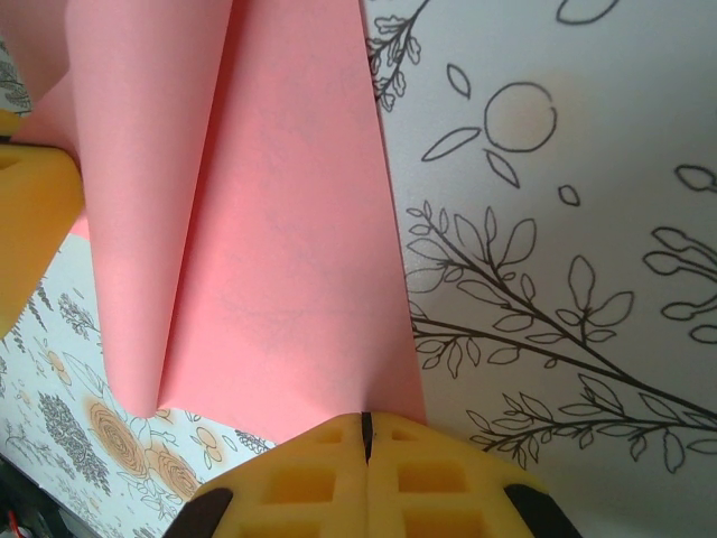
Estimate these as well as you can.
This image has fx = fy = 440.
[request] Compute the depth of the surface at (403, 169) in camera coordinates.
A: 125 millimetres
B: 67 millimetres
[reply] B
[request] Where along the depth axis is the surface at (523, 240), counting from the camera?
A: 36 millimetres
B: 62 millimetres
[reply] B
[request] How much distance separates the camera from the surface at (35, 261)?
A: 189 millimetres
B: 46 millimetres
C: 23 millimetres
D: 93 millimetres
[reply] D
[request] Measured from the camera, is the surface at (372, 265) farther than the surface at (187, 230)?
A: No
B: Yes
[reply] A
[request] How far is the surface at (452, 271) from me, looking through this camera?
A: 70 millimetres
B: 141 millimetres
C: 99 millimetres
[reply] A
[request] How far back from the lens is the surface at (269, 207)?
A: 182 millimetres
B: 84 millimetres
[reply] B
